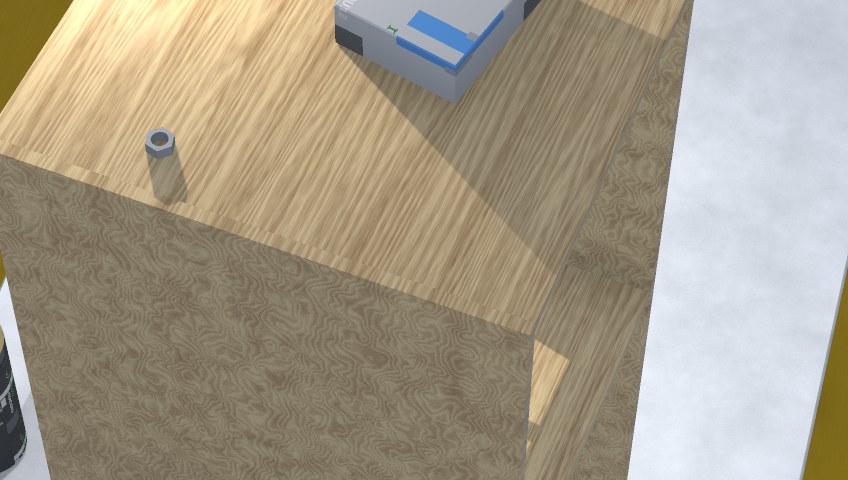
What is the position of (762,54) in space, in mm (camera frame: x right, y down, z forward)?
(260, -142, 1983)

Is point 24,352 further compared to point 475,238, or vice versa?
point 24,352

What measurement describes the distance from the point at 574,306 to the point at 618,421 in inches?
6.10

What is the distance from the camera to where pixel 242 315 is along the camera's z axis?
1.258 m

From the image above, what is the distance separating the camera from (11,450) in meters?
1.747

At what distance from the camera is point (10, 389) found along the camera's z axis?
1.705 metres

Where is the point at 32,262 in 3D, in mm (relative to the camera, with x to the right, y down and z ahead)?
(-197, 11, 1299)

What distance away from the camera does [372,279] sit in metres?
1.189

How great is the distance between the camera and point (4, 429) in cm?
172.3

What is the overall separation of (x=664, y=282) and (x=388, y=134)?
0.654m

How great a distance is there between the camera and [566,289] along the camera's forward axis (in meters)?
1.516

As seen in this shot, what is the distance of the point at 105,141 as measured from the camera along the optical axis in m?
1.235

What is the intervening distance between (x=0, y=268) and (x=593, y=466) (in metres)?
1.387

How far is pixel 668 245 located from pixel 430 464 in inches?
24.17

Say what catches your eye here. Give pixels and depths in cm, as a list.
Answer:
- nut [160,136]: 123.3 cm

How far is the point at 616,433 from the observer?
165.2 cm

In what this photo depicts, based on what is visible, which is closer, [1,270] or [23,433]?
[23,433]

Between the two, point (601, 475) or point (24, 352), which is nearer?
point (24, 352)
